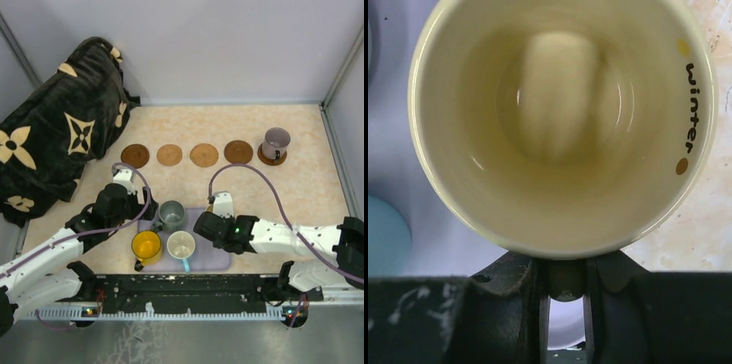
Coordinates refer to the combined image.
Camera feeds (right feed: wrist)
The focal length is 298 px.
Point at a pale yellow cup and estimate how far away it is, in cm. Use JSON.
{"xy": [560, 114], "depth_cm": 14.4}
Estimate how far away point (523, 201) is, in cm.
11.7
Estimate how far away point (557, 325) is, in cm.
20.5
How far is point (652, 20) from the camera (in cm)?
9.4
